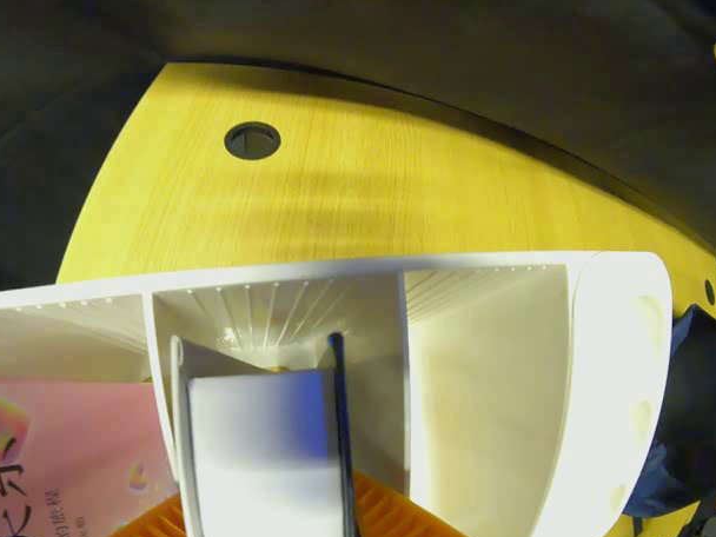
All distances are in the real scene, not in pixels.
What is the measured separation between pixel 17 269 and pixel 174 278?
542 millimetres

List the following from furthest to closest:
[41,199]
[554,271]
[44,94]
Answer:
1. [41,199]
2. [44,94]
3. [554,271]

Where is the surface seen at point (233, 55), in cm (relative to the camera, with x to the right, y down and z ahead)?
(-11.4, -26.0, 32.4)

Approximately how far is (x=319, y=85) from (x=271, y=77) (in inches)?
2.28

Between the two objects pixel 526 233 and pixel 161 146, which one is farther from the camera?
pixel 526 233

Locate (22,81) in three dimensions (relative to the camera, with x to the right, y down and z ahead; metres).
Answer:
(-0.311, -0.237, 0.219)

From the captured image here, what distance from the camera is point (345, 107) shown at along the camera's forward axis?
1.306 ft

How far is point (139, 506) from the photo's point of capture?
0.398 ft

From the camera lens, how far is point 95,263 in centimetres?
26.2

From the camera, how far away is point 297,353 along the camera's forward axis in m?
0.275

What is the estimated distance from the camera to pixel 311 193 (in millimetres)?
342

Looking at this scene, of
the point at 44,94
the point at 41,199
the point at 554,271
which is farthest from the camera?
the point at 41,199

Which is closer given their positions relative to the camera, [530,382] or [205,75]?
[530,382]

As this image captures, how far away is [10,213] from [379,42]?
486 millimetres

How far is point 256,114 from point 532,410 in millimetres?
384

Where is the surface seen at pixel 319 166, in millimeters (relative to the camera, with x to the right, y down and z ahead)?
(-34, -114, 356)

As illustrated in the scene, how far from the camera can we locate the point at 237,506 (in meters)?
0.063

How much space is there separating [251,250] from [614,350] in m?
0.275

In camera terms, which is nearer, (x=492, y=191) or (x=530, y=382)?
(x=530, y=382)

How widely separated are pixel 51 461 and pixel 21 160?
425mm

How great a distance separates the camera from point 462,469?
0.784ft

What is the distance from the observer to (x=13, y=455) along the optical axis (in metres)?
0.065

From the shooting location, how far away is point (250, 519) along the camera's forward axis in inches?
2.46
